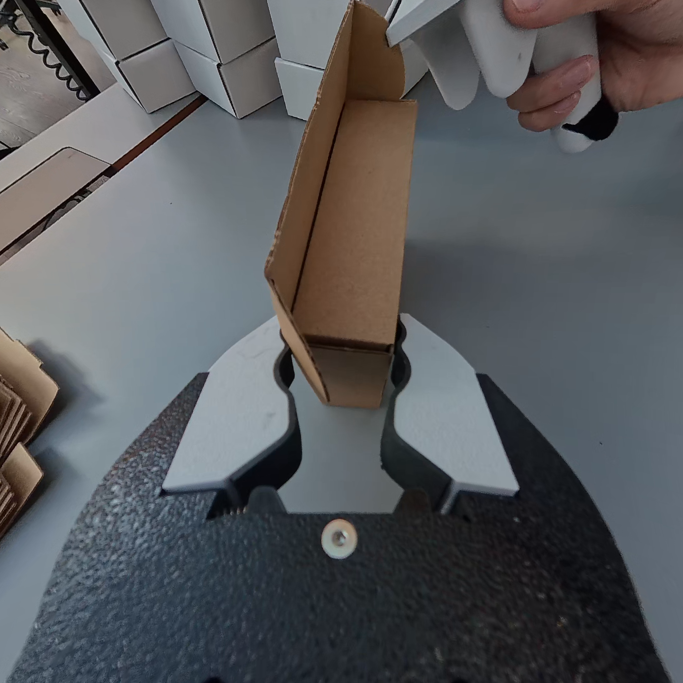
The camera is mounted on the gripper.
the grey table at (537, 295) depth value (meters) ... 0.219
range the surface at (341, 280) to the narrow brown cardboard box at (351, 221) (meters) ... 0.031
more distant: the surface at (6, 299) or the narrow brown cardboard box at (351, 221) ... surface at (6, 299)
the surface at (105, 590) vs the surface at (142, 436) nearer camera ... surface at (105, 590)
